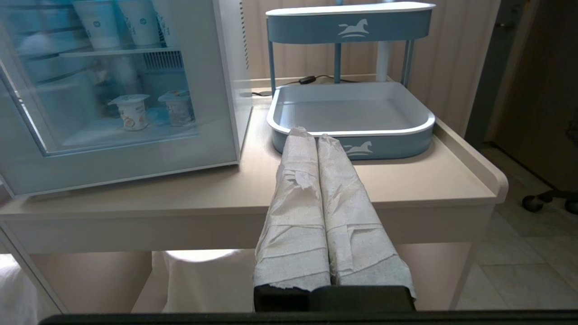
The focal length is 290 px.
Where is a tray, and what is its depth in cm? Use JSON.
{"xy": [370, 114], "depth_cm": 75.2}
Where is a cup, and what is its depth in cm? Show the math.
Pixel: (101, 34)
Edges: (84, 26), (114, 20)
Size in the image = √((114 - 84)² + (26 - 20)²) = 31 px
True size ≈ 5.9 cm
Distance = focal length · true size / size in the image = 290 · 5.9 / 31 = 55.2 cm
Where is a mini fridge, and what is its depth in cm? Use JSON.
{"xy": [125, 84], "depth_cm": 64.3}
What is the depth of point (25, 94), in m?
0.490
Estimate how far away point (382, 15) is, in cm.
52.8
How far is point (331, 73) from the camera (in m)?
1.027
